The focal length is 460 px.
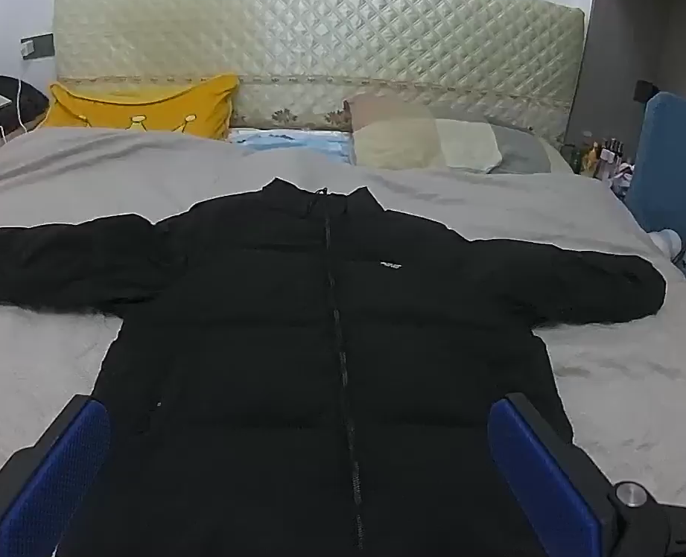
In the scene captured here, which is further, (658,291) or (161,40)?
(161,40)

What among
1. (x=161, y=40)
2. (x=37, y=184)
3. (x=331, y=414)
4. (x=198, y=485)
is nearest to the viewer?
(x=198, y=485)

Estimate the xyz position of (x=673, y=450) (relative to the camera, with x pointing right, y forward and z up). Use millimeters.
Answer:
(497, 516, -254)

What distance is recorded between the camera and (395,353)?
1.898 ft

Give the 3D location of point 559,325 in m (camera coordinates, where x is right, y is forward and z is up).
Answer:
(0.368, 0.714, -0.080)

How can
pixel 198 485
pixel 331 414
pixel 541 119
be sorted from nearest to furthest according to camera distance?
1. pixel 198 485
2. pixel 331 414
3. pixel 541 119

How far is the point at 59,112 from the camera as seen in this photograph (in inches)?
44.80

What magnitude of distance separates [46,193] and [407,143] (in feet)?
2.989

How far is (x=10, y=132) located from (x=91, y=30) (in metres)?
0.425

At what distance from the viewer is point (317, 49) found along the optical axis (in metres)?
1.261

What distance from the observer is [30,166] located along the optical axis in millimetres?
942

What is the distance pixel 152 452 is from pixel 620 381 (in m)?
0.668

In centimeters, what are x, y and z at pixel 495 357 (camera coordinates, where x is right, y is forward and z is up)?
(21.0, 59.9, -10.7)

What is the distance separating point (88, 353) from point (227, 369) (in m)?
0.224

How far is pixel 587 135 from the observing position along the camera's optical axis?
1476 millimetres

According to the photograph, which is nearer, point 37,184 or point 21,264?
point 21,264

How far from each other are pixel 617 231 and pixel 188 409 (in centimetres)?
101.6

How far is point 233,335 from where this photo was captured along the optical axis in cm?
58.3

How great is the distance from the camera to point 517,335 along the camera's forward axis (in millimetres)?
633

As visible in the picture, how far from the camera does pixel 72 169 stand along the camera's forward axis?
96.4 centimetres

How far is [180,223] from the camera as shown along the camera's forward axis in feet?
2.438

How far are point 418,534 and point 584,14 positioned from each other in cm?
161.7
